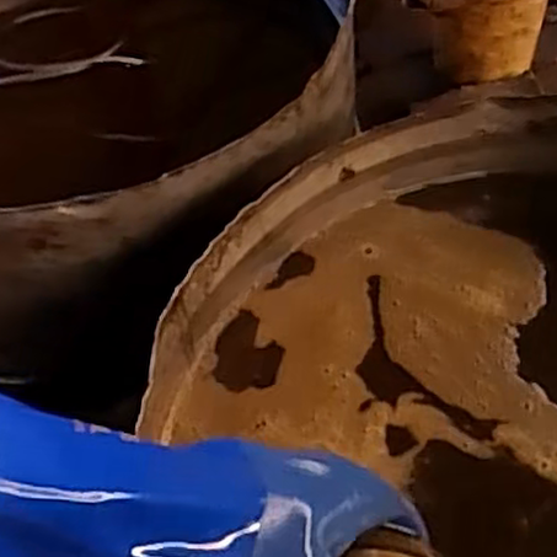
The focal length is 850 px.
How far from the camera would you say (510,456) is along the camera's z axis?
50.6cm

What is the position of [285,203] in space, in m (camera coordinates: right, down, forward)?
(0.005, -0.051, 0.572)

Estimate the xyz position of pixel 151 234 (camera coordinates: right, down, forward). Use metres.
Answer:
(-0.088, -0.032, 0.601)

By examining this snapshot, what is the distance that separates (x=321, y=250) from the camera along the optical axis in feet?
2.000

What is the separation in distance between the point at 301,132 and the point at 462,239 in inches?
5.73

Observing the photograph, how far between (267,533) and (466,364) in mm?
233

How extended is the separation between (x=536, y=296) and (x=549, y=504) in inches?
5.69

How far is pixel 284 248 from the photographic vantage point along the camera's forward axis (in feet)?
2.011

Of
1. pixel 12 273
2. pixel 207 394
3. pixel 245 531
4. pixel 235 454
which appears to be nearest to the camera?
pixel 245 531

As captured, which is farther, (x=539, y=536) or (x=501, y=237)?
(x=501, y=237)

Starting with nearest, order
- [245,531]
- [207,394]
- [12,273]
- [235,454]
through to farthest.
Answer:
[245,531] < [235,454] < [207,394] < [12,273]

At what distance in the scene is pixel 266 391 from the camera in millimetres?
547

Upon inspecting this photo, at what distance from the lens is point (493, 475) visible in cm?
50.0

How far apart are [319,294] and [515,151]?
0.186 metres

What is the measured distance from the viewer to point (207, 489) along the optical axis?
1.155 feet

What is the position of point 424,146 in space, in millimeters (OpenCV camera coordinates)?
(108, -97, 616)

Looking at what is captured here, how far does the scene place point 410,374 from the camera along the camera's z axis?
0.545 metres

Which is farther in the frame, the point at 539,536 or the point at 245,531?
the point at 539,536

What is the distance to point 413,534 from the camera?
0.415 metres

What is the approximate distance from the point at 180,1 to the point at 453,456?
70.0 centimetres

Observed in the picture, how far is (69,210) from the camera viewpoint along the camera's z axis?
22.45 inches

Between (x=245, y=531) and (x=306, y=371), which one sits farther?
(x=306, y=371)

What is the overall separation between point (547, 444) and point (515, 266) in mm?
134
